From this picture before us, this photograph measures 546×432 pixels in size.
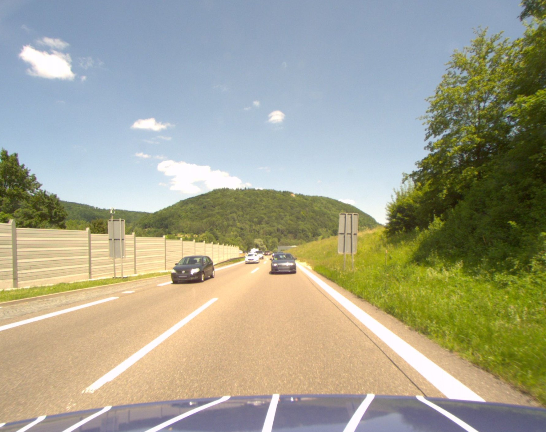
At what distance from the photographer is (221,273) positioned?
72.2 feet

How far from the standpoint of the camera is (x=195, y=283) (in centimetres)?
1528

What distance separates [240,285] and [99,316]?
6.95m

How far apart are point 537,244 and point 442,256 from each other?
583cm

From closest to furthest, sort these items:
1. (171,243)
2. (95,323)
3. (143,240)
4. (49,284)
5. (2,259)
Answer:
1. (95,323)
2. (2,259)
3. (49,284)
4. (143,240)
5. (171,243)

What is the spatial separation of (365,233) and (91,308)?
130ft

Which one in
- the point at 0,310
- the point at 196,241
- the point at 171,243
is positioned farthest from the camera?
the point at 196,241

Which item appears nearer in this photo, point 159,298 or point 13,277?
point 159,298

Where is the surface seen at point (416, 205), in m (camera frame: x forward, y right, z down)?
(23.78, 12.09, -0.76)

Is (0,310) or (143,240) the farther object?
(143,240)

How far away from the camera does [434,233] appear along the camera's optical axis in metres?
14.9

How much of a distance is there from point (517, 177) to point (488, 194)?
5.42 ft

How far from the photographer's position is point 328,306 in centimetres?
784

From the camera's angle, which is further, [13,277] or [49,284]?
[49,284]

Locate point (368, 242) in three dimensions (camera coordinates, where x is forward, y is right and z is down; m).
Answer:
(30.73, 10.57, 3.06)

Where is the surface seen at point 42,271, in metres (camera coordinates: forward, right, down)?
(13.57, -11.25, 2.73)

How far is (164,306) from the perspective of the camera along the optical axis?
8.75m

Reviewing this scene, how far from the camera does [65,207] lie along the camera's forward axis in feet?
140

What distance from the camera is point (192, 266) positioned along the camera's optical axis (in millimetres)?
15052

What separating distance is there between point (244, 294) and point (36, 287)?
34.6ft

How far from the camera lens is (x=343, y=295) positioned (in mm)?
9768

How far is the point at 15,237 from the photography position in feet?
41.4

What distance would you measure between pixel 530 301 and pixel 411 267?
6.10m
